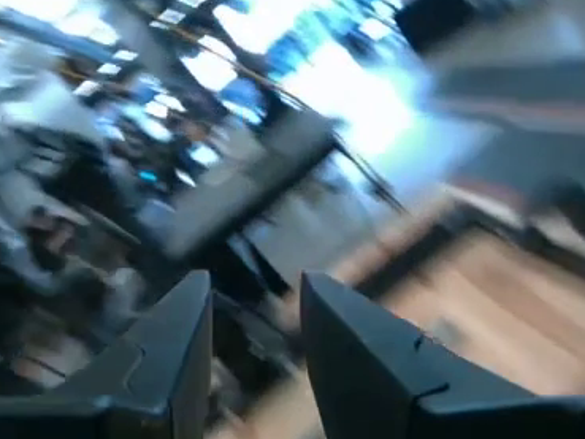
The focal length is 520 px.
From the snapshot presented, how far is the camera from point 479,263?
669 mm

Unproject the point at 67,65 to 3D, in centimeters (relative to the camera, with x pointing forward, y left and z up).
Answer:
(494.6, 229.0, 157.0)

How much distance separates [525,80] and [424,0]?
195.9cm

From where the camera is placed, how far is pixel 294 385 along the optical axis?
693 millimetres

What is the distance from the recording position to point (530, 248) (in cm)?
62.8

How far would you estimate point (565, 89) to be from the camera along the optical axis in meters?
2.93

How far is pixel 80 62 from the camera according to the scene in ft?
16.19

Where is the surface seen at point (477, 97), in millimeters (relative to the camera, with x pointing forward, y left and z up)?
(3569, -1191, 801)

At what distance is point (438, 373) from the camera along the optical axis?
0.07 m

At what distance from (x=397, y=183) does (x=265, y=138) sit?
204.6 cm

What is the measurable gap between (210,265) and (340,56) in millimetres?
4436

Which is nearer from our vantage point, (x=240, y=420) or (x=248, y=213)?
(x=240, y=420)

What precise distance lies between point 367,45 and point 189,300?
5.30 m

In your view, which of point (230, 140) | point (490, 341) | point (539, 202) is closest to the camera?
point (490, 341)

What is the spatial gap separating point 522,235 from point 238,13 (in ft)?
16.21

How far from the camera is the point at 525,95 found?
10.398 feet

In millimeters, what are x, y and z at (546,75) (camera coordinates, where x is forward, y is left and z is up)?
(3206, -1445, 837)

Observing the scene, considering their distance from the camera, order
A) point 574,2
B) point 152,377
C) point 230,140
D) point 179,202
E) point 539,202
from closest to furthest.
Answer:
point 152,377, point 539,202, point 230,140, point 179,202, point 574,2

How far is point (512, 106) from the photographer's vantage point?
315.6 cm

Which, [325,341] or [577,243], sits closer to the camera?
[325,341]

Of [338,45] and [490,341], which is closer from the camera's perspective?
[490,341]

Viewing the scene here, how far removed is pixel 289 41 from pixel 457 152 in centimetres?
253.7

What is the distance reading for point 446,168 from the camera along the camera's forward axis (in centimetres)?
304.6
